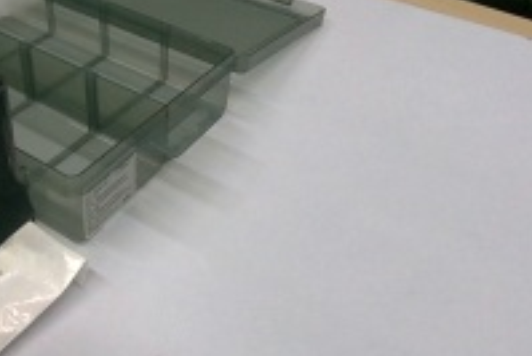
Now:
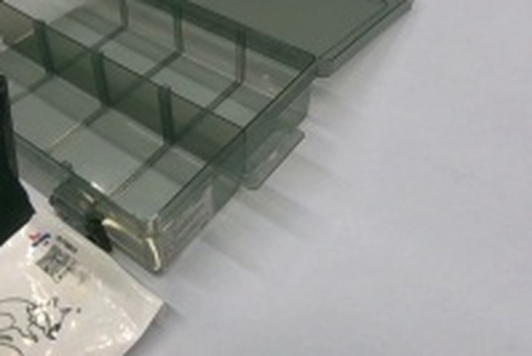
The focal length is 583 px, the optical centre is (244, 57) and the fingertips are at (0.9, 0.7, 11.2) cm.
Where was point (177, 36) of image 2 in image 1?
[103, 40]
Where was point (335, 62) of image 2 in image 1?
[251, 59]
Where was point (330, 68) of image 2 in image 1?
[246, 64]
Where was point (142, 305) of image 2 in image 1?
[63, 266]
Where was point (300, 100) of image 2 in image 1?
[219, 90]
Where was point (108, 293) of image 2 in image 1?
[30, 256]
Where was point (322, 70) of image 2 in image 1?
[239, 65]
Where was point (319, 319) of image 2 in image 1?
[236, 276]
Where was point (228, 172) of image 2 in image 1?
[151, 144]
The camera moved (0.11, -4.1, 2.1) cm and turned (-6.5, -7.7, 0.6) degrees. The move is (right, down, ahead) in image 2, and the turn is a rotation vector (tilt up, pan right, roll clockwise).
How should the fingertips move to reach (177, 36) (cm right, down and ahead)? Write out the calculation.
Match in image 1: (103, 40)
Lens distortion: small
Corrected for the turn = (103, 40) rotated by (6.5, 7.7, -0.6) degrees = (182, -25)
Disparity in y = -25 - 36 = -61 px
Pixels from centre = -25 - 57 = -82 px
Depth = (focal length * move down - pixels from centre * move ahead) / disparity = (583 * (-4.1) - (-82) * 2.1) / (-61) = (-2390.3 - (-172.2)) / (-61) = -2218.1 / (-61) = 36.4 cm
Right of the camera = (x - centre x) * depth / focal length = (177 - 244) * 36.4 / 583 = -4.2 cm
Down from the camera = (y - centre y) * depth / focal length = (36 - 57) * 36.4 / 583 = -1.3 cm
From the fingertips = (right, down, depth) - fingertips = (-4.2, -1.3, 36.4) - (0.9, 0.7, 11.2) = (-5.1, -2.0, 25.2) cm
Would closing now pinch that exact spot? no
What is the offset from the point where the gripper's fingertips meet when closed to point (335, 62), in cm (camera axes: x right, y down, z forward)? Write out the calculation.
Match in image 1: (251, 59)
Lens distortion: small
Corrected for the turn = (251, 59) rotated by (6.5, 7.7, -0.6) degrees = (330, -8)
Disparity in y = -8 - 62 = -70 px
Pixels from centre = -8 - 57 = -65 px
Depth = (focal length * move down - pixels from centre * move ahead) / disparity = (583 * (-4.1) - (-65) * 2.1) / (-70) = (-2390.3 - (-136.5)) / (-70) = -2253.8 / (-70) = 32.2 cm
Right of the camera = (x - centre x) * depth / focal length = (335 - 244) * 32.2 / 583 = 5.0 cm
Down from the camera = (y - centre y) * depth / focal length = (62 - 57) * 32.2 / 583 = 0.3 cm
From the fingertips = (right, down, depth) - fingertips = (5.0, 0.3, 32.2) - (0.9, 0.7, 11.2) = (4.1, -0.4, 21.0) cm
Would closing now pinch that exact spot? no
